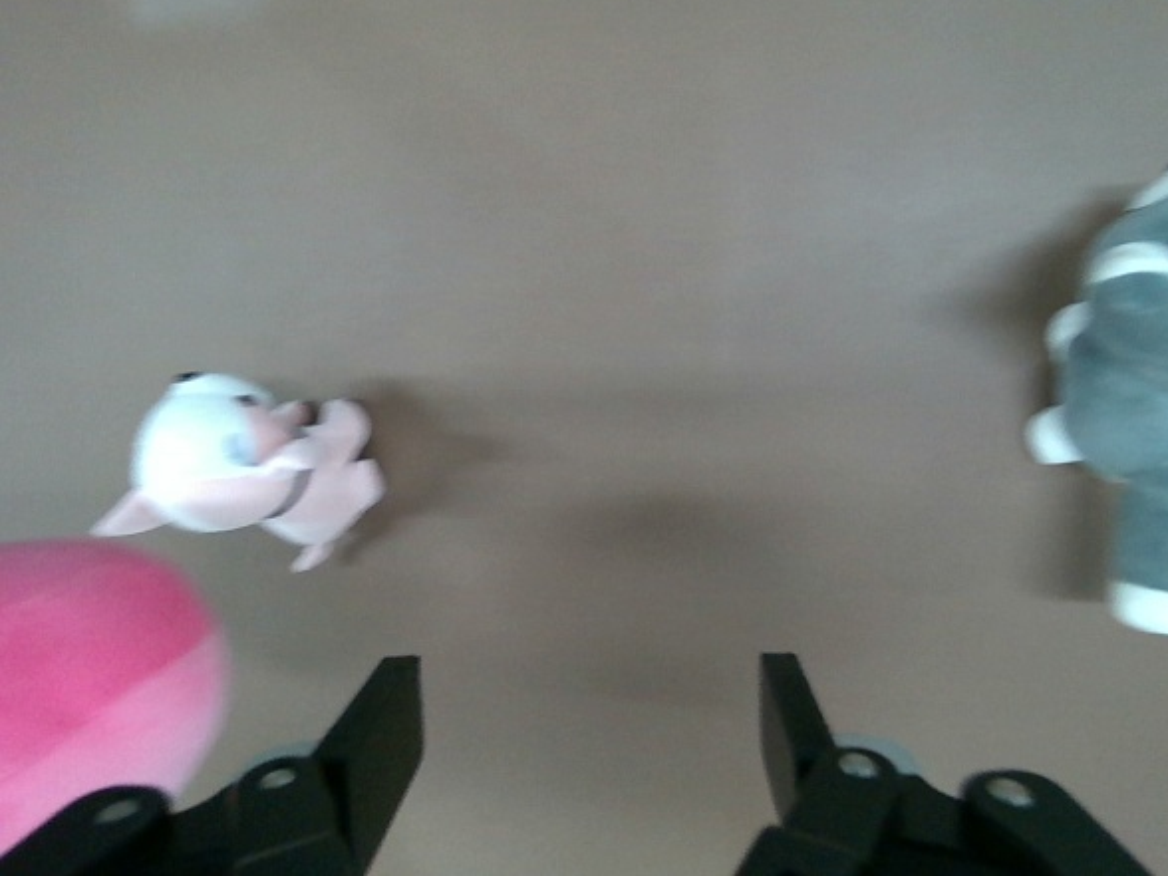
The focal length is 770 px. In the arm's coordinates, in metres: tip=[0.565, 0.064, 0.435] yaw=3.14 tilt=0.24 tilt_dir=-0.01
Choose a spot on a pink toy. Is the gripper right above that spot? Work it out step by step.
Pink toy: pixel (112, 648)
Going straight down, the gripper lands at: (761, 414)
Gap right in the picture ≈ -0.211 m
Gap up in the picture ≈ -0.044 m
Picture right, in the arm's axes = (cos(yaw), sin(yaw)) = (cos(3.14), sin(3.14)) = (-1.000, 0.002)
Picture up, in the arm's axes = (-sin(yaw), cos(yaw)) = (-0.002, -1.000)
Move = gap right · picture right + gap up · picture up = -0.211 · (-1.000, 0.002) + (-0.044) · (-0.002, -1.000) = (0.211, 0.044) m
Target = tip + move = (0.565, 0.064) + (0.211, 0.044) = (0.776, 0.108) m
Length of the move = √(0.211² + 0.044²) = 0.216 m
Lined up (within 0.02 m)? 0.216 ≥ 0.02, so no
